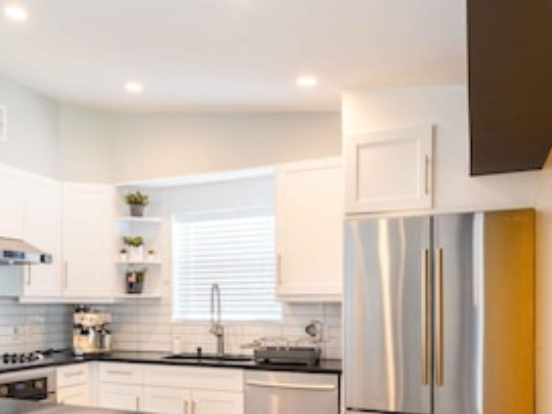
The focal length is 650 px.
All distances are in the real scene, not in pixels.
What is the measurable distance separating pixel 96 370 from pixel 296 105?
7.49ft

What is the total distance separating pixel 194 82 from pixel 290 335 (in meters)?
1.88

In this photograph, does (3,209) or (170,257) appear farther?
(170,257)

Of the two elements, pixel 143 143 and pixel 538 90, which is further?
pixel 143 143

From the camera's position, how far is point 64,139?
4.72m

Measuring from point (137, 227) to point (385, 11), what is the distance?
272 cm

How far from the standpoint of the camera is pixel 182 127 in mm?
4963

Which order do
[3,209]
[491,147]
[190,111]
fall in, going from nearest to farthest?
1. [491,147]
2. [3,209]
3. [190,111]

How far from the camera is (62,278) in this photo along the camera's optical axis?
4.50 metres

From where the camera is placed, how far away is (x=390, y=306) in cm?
369

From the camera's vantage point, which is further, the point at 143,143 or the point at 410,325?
the point at 143,143

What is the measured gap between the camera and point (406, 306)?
12.0 ft

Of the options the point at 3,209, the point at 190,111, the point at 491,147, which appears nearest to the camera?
the point at 491,147

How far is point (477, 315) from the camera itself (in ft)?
11.7

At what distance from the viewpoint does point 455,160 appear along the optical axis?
12.5 feet

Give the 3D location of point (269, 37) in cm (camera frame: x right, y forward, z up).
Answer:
(-6, 337, 81)

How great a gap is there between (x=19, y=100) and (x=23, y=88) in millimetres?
104

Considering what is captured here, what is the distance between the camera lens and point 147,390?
14.2ft

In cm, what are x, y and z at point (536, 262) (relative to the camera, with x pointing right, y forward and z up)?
(128, 364, -30)

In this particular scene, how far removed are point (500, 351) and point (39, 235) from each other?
2.92 meters

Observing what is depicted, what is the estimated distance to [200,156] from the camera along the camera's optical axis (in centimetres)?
491

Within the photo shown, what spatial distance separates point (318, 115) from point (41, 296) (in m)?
2.31

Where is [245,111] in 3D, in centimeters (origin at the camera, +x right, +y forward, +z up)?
(-24, 476, 66)
